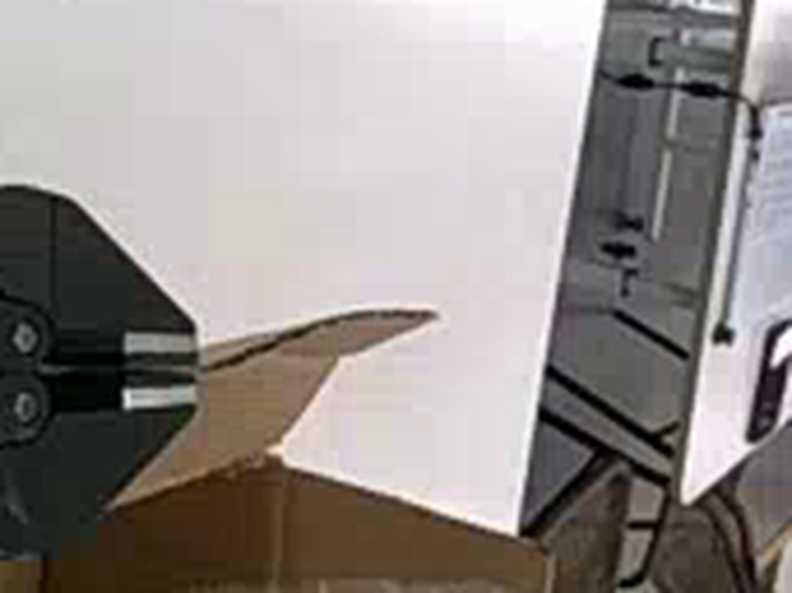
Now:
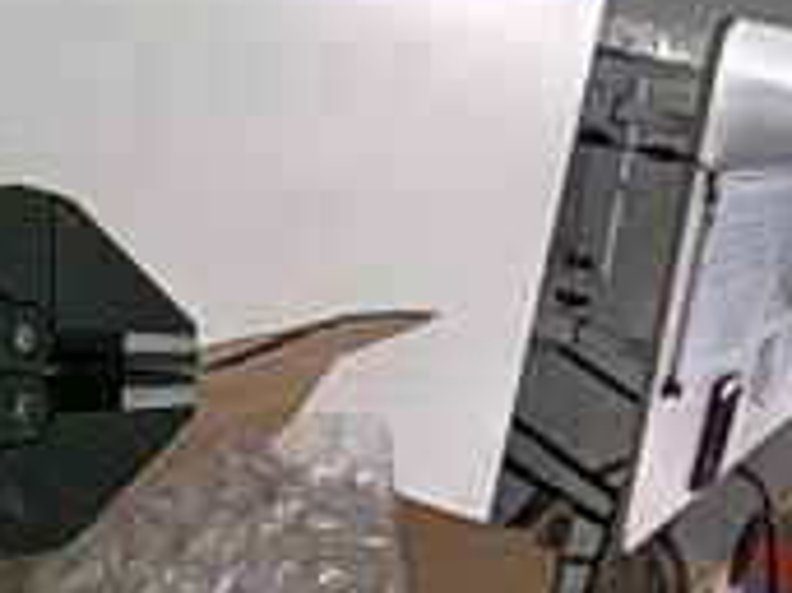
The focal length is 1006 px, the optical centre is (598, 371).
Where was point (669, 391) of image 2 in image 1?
[721, 337]
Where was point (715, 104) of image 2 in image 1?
[755, 36]
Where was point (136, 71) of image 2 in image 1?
out of view
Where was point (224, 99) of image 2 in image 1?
out of view
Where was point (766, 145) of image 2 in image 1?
out of view
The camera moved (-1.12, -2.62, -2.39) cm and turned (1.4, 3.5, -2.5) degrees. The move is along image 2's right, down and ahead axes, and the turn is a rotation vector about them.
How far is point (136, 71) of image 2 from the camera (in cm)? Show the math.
In image 1: out of view, so can't triangulate
Depth by eye ~ 30.1 cm
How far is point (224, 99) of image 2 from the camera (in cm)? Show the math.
In image 1: out of view, so can't triangulate
Depth by eye ~ 33.2 cm
